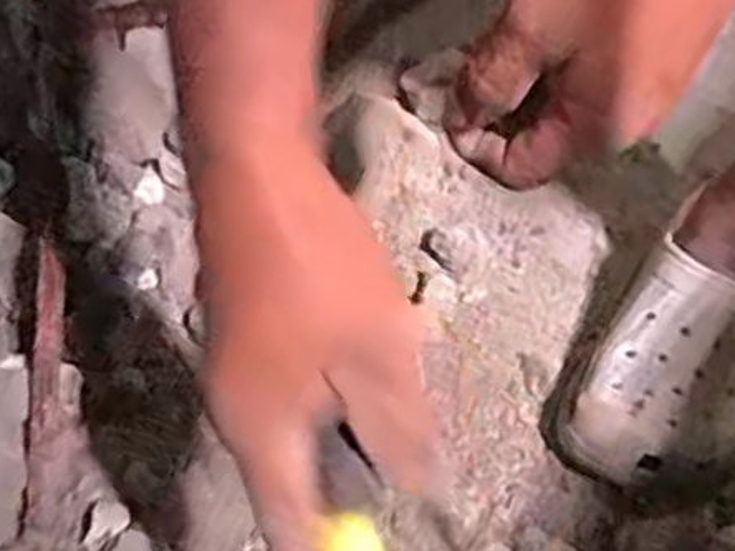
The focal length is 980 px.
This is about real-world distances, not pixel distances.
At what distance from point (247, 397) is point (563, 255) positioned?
471mm

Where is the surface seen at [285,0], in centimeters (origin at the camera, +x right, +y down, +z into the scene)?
(-2.6, -8.6, 31.8)

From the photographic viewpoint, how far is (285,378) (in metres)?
0.31

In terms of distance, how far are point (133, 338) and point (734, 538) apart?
0.39 m

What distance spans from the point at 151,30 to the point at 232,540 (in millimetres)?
449

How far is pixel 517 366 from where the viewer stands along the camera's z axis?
0.69 m

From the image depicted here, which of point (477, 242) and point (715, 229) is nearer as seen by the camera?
point (715, 229)

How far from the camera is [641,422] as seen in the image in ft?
2.00

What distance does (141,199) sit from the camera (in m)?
0.69

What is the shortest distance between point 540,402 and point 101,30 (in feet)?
1.47

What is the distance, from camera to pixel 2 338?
60.6cm

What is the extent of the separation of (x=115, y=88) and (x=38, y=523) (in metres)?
0.39

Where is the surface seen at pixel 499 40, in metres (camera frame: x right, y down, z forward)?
(0.045, -0.080, 0.352)

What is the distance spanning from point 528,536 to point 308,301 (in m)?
0.35

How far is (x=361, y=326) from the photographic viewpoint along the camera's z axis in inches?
12.47

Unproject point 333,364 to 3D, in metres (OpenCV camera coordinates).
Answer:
(-0.011, 0.029, 0.313)

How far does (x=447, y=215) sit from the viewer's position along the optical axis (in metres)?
0.75

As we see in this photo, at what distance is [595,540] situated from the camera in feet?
1.98

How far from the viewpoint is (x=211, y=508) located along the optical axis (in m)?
0.56
